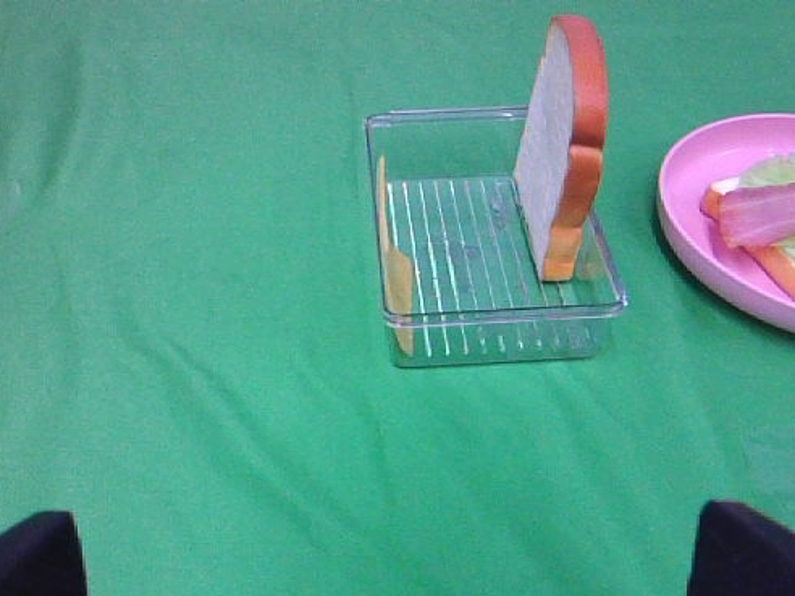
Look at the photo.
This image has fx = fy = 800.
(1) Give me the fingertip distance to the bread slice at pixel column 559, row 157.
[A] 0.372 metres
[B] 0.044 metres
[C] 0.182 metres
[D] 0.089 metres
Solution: A
